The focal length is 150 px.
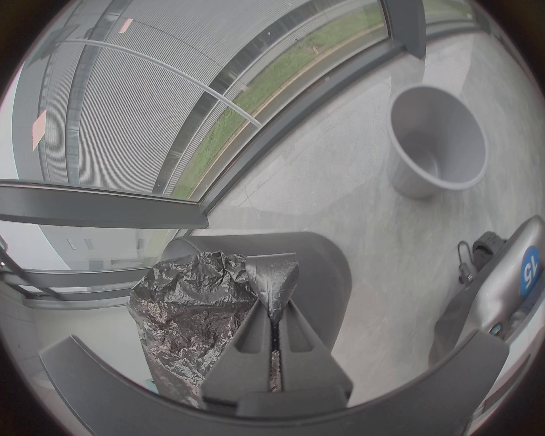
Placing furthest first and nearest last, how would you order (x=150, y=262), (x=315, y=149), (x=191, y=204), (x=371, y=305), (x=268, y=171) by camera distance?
(x=150, y=262)
(x=191, y=204)
(x=268, y=171)
(x=315, y=149)
(x=371, y=305)

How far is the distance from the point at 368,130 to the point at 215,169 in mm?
702

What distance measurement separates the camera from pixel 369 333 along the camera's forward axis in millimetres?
373

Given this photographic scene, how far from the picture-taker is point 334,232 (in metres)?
0.475

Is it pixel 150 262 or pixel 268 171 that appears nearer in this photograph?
pixel 268 171

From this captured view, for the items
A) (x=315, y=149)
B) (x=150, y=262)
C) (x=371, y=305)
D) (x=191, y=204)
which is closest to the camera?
(x=371, y=305)

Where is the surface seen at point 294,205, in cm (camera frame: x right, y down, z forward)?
(8.7, -5.2, 56.7)

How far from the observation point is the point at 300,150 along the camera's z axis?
1.825ft

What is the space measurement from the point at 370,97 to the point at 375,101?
27 millimetres

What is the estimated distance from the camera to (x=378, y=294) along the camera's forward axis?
0.378 metres

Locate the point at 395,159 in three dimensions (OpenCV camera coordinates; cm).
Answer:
(25.9, -12.5, 24.1)

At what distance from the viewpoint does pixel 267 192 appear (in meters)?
0.641

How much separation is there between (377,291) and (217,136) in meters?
0.837

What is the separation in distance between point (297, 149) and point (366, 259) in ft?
1.583

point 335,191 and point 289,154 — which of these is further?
point 289,154

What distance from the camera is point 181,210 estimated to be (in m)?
0.771

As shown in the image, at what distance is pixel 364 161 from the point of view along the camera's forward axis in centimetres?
42.4

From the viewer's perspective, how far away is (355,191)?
441 millimetres

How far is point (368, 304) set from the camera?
0.392 m

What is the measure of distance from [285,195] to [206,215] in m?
0.574

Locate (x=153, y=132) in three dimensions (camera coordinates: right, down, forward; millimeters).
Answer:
(-441, -318, 402)

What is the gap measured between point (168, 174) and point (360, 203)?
0.817m

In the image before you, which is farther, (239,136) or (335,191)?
(239,136)
